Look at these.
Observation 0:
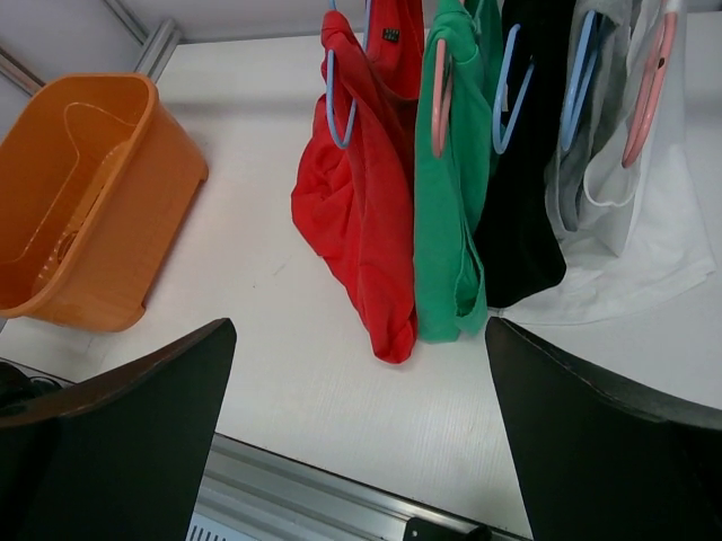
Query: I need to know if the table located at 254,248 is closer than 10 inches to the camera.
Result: No.
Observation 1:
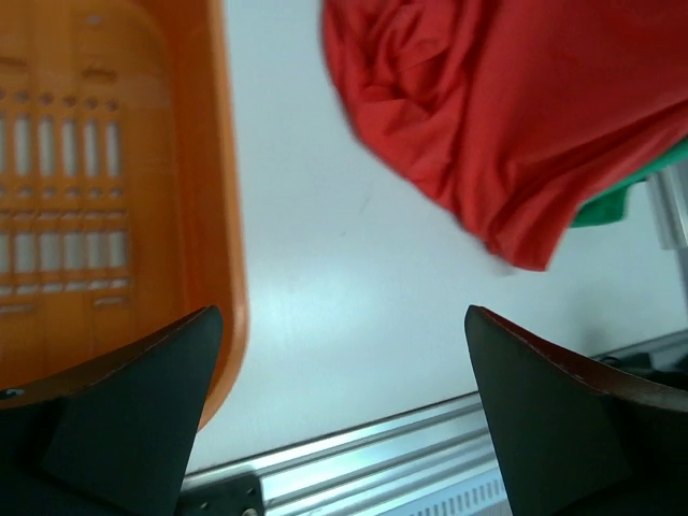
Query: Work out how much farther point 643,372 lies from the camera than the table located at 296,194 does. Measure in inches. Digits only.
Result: 4.3
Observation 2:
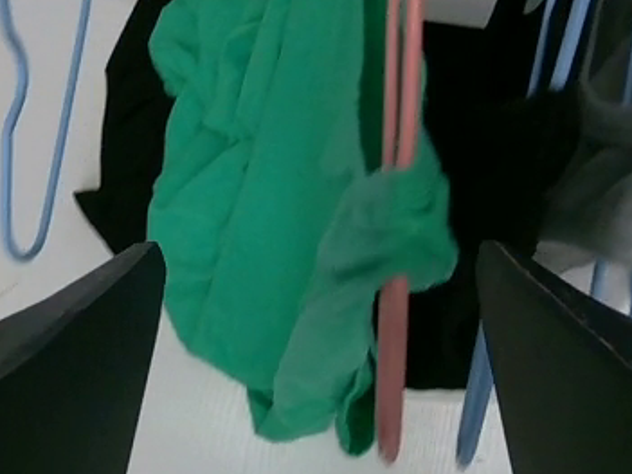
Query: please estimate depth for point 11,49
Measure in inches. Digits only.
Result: 23.5
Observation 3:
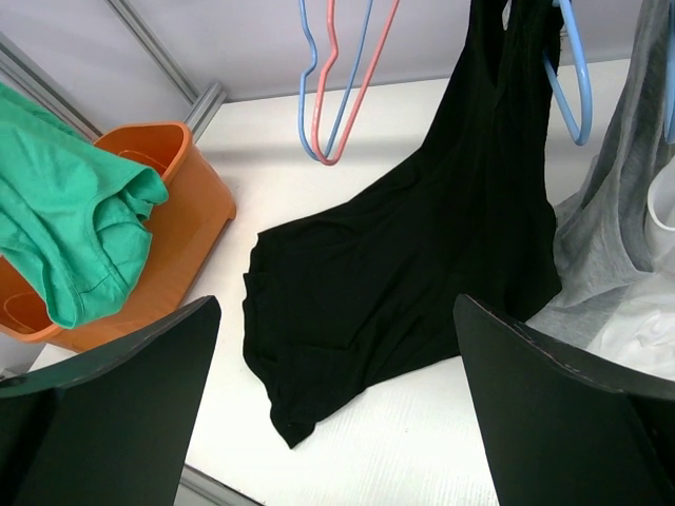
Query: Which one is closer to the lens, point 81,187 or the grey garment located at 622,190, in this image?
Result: grey garment located at 622,190
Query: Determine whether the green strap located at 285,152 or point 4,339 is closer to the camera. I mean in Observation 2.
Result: point 4,339
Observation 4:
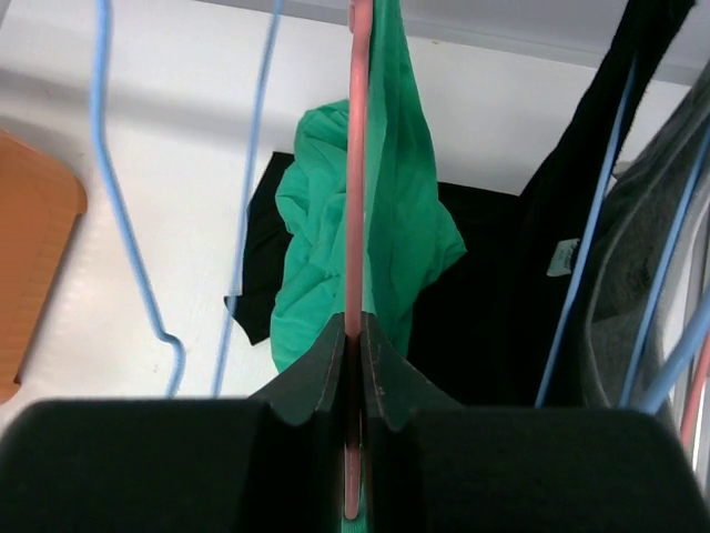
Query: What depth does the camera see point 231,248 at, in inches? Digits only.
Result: 21.7
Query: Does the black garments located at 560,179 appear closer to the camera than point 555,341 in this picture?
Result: No.
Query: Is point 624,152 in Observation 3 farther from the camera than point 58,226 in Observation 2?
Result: No.
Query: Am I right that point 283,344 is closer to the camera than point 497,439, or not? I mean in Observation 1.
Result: No.
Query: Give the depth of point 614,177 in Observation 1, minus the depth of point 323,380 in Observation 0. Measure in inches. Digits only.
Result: -5.2
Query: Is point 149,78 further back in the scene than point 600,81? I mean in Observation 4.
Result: Yes.
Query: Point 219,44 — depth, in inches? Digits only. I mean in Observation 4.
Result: 23.4
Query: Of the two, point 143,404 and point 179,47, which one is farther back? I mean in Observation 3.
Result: point 179,47
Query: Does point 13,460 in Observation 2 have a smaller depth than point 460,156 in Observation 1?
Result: Yes.
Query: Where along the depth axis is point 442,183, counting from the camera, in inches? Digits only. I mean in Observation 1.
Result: 19.9
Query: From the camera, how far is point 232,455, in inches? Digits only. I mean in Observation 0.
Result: 21.5
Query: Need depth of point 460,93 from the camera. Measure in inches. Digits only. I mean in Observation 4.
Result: 21.4
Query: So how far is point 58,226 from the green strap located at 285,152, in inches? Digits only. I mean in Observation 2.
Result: 8.3
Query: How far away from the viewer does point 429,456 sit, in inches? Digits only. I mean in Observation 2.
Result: 20.7
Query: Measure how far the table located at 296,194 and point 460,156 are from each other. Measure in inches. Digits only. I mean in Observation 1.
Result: 7.8
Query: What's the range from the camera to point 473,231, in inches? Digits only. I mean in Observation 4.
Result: 19.9
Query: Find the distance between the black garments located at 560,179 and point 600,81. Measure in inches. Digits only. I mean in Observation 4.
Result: 2.1
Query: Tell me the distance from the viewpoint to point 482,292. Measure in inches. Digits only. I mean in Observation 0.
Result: 16.8
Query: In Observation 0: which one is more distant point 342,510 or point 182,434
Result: point 342,510
